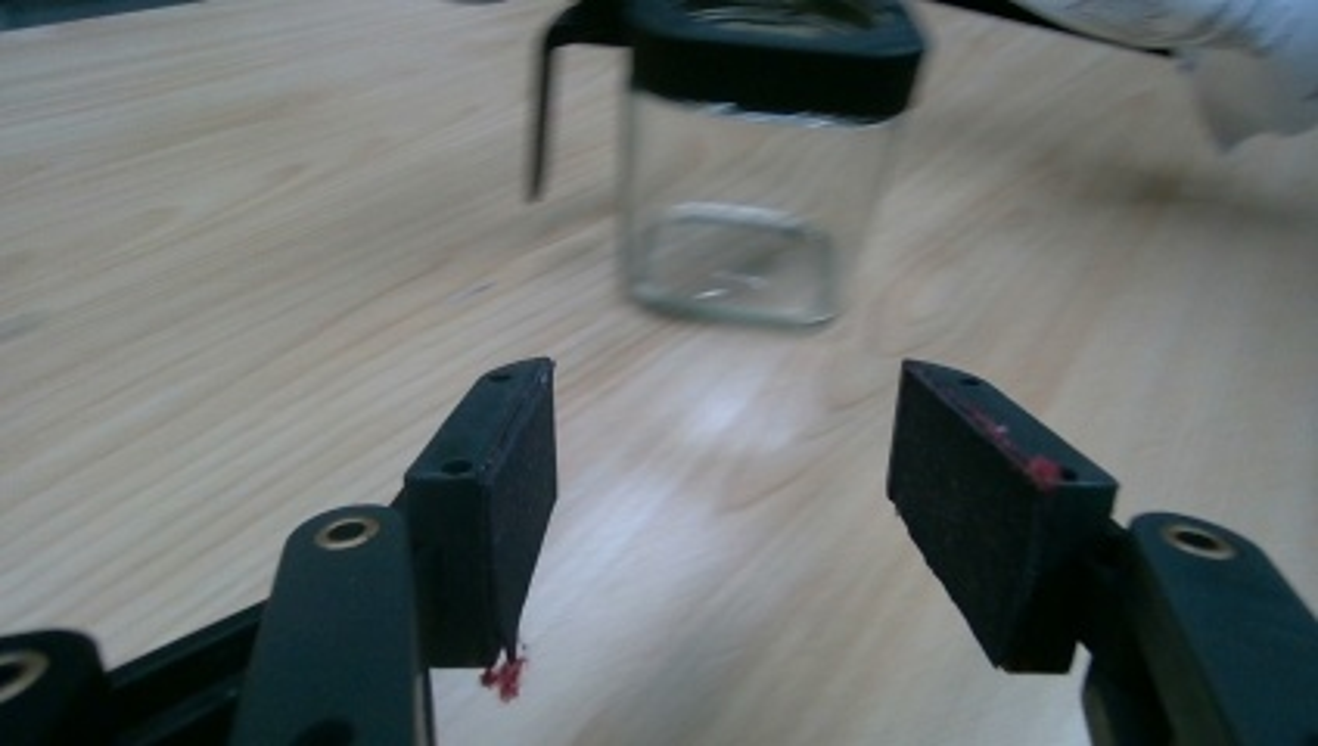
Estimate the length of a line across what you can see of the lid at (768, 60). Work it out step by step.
Real size ≈ 6.5 cm
Edge pixels: (635, 60), (918, 60)
Size in pixels = 918 − 635 = 283 px
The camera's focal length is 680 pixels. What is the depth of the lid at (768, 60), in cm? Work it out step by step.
Distance = focal length × real size ÷ size in pixels = 680 × 6.5 ÷ 283 = 15.6 cm
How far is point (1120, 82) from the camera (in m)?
0.39
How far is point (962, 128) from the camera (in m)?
0.33
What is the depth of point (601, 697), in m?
0.12
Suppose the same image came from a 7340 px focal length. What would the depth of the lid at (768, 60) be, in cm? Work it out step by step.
Distance = focal length × real size ÷ size in pixels = 7340 × 6.5 ÷ 283 = 168.6 cm
